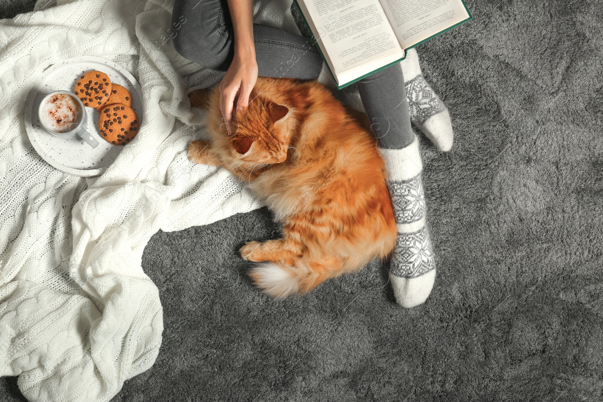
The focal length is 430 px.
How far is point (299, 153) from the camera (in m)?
0.788
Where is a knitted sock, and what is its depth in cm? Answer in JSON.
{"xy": [409, 226], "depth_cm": 88.0}
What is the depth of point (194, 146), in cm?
88.9
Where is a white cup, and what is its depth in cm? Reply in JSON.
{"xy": [72, 126], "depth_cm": 80.9}
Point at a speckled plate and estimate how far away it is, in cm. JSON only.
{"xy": [77, 147], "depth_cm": 85.2}
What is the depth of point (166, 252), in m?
0.922
